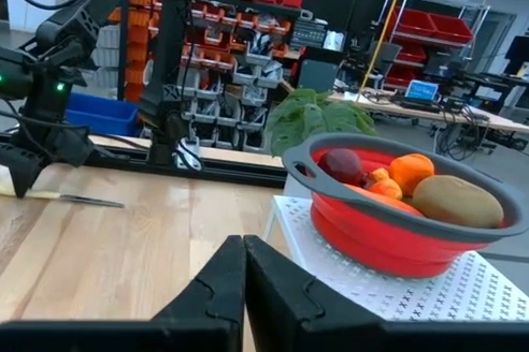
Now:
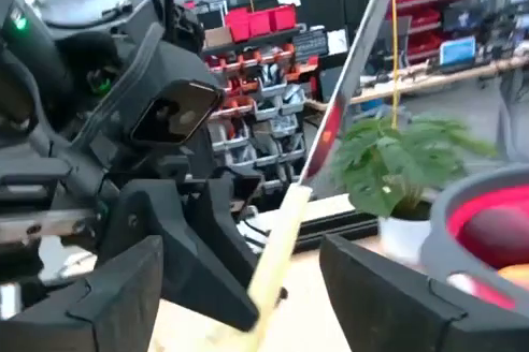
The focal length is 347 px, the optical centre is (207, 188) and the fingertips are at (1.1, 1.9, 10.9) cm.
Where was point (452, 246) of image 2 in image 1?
[309, 161]
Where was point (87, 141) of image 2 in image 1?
out of view
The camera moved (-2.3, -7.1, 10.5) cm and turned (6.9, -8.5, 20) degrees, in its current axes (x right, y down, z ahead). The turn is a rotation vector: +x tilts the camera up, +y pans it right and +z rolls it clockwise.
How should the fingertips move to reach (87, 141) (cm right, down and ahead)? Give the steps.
Match in image 1: out of view, so can't triangulate
Depth by eye ≈ 18.5 cm
Right of the camera = (x - centre x) × depth / focal length = (87 - 207) × 18.5 / 347 = -6.4 cm
Down from the camera = (y - centre y) × depth / focal length = (141 - 188) × 18.5 / 347 = -2.5 cm
Offset = (right, down, depth) - fingertips = (-6.4, -2.5, 18.5) - (1.1, 1.9, 10.9) = (-7.5, -4.4, 7.6) cm
Would the fingertips close on that exact spot? no
